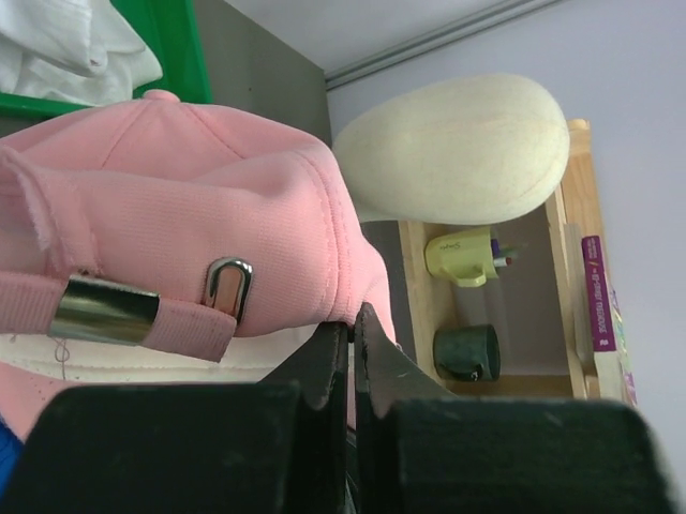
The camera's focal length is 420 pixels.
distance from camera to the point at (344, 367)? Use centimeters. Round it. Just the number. 9
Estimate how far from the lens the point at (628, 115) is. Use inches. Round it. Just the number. 27
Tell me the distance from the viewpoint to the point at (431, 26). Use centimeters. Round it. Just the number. 82
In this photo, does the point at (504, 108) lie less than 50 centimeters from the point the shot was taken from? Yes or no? Yes
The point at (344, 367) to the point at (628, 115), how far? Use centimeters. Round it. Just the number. 81
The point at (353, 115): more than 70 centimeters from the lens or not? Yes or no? Yes
